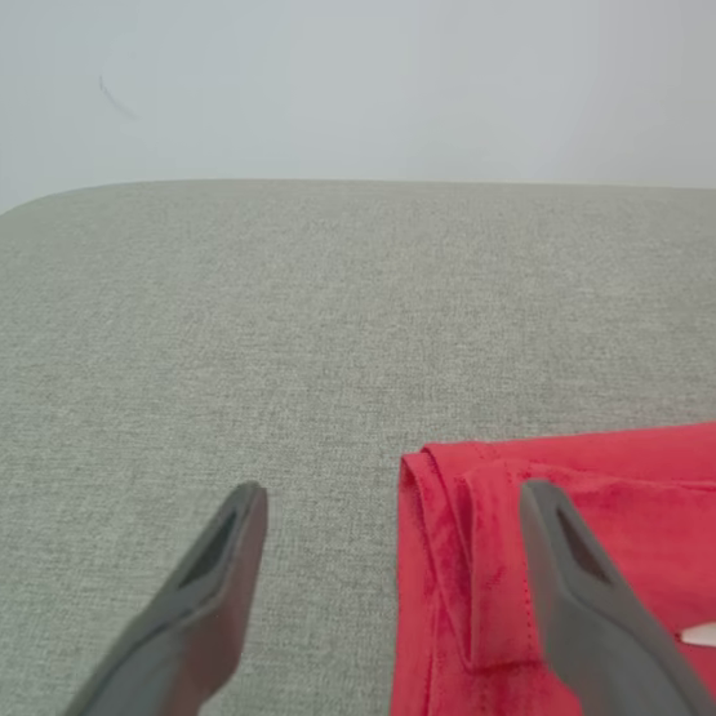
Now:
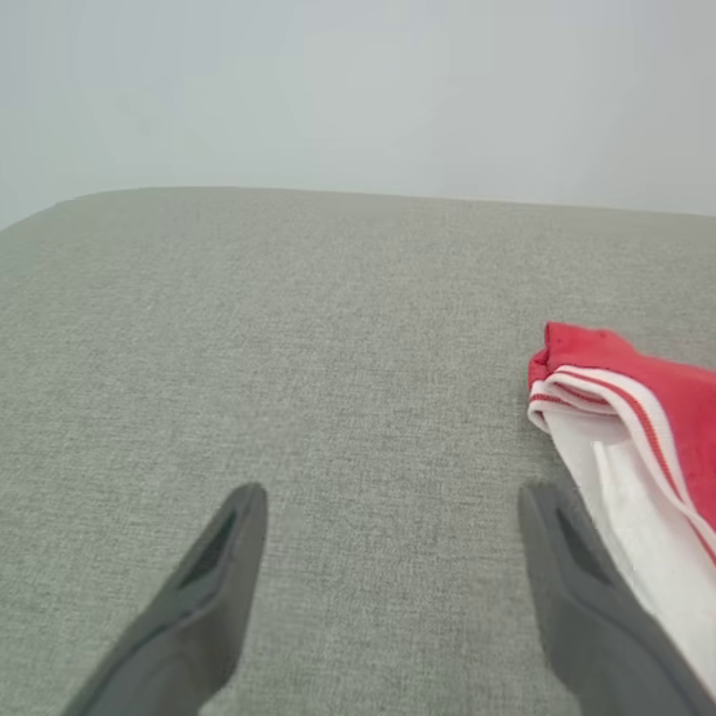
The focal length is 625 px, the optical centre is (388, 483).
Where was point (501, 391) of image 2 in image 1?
[509, 408]
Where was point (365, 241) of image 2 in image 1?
[349, 235]
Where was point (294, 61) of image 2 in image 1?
[268, 39]
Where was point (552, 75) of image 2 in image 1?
[546, 42]
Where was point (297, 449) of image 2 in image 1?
[275, 489]
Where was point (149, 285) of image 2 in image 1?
[109, 296]
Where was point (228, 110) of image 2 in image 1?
[200, 95]
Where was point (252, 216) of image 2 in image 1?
[225, 210]
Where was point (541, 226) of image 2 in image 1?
[542, 209]
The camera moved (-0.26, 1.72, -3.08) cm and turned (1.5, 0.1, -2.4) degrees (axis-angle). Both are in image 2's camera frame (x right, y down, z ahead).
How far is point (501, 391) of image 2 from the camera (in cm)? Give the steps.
Same point in image 1: (509, 408)
Lens distortion: small
With the camera's turn undone = (509, 408) rotated by (-1.5, -0.1, 2.4) degrees = (510, 430)
Parallax in y = 430 - 391 = 39 px
Pixels from centre = 430 - 483 = -53 px
Depth = (focal length × move down - pixels from centre × move ahead) / parallax = (625 × 1.72 - (-53) × (-3.08)) / 39 = (1075 - 163.24) / 39 = 911.76 / 39 = 23.4 cm
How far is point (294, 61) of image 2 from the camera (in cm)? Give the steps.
Same point in image 1: (268, 39)
Lens distortion: too large to triangulate
Depth ≈ 54.9 cm
